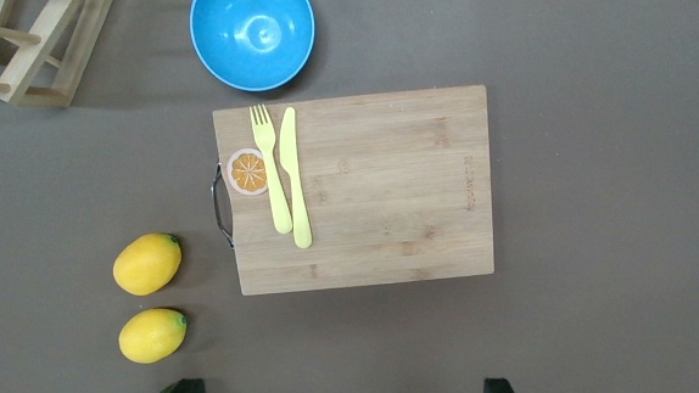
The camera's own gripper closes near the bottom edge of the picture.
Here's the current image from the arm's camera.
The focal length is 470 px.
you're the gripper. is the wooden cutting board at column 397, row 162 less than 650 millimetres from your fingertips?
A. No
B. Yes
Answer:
B. Yes
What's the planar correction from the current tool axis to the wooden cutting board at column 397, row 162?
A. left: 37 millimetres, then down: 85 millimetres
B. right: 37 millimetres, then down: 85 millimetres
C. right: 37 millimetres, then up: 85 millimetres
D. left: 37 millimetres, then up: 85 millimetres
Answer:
C. right: 37 millimetres, then up: 85 millimetres
